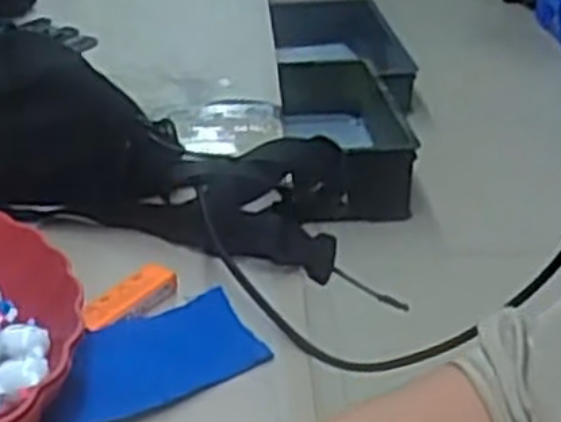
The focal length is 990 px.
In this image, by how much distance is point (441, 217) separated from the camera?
2285 millimetres

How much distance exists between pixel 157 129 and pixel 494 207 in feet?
5.600

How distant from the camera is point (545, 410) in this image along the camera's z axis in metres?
0.378

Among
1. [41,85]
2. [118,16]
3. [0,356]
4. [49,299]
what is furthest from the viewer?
[118,16]

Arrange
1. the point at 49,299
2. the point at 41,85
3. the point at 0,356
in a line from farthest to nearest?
1. the point at 41,85
2. the point at 49,299
3. the point at 0,356

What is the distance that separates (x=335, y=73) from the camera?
2.544 meters

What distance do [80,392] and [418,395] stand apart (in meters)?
0.167

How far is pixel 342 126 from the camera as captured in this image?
2.520m

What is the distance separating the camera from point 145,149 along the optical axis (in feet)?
2.171

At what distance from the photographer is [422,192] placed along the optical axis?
2334mm

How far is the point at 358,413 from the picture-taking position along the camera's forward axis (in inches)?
15.52

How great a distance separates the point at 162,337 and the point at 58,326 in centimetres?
6.0

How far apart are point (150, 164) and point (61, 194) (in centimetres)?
6.4

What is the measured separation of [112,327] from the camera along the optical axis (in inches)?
20.83

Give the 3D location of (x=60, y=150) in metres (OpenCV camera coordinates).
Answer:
(-0.145, -0.040, 0.644)

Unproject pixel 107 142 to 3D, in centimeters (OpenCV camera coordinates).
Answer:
(-11.5, -4.6, 65.3)

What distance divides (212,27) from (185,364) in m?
0.552

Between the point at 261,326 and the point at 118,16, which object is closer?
the point at 261,326

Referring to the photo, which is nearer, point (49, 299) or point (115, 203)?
point (49, 299)

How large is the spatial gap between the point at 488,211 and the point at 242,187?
66.54 inches

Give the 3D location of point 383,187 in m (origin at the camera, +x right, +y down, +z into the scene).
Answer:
(0.224, -0.052, 2.239)

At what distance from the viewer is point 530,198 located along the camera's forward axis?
2308 mm
